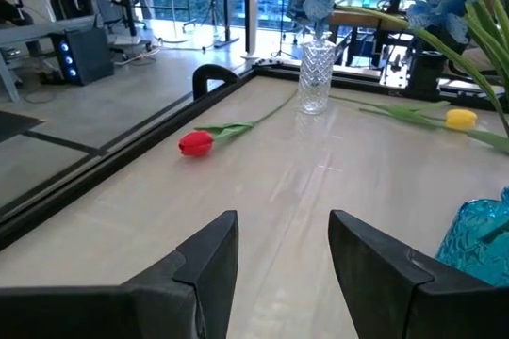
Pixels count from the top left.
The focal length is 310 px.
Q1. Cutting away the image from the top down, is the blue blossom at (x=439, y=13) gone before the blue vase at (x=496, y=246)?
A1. Yes

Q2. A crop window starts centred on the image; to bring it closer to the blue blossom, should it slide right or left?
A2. Right

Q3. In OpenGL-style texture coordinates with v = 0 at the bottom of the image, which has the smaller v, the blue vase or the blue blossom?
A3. The blue vase

